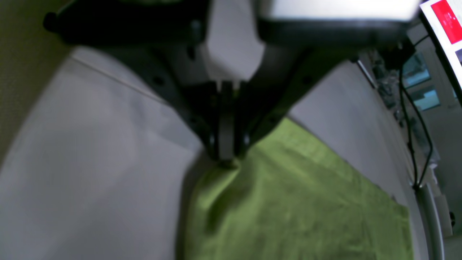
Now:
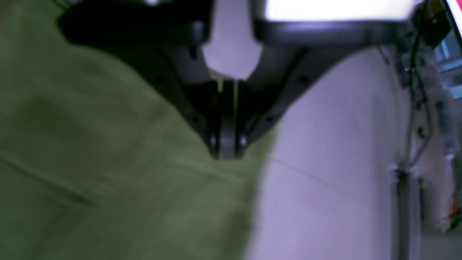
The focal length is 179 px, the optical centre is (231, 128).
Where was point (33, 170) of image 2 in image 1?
out of view
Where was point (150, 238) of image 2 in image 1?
out of view
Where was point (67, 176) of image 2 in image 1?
out of view
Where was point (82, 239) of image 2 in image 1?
out of view
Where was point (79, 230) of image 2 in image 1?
out of view
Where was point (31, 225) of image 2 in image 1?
out of view
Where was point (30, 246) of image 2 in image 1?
out of view
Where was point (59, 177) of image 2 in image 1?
out of view
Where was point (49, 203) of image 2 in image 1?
out of view
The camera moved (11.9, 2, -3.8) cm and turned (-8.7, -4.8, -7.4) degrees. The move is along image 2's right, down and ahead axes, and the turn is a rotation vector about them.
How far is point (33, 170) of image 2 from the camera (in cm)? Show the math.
Match in image 1: out of view, so can't triangulate
Depth by eye ≈ 11.6 cm
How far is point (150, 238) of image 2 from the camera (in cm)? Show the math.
Match in image 1: out of view, so can't triangulate
Depth by eye ≈ 14.2 cm
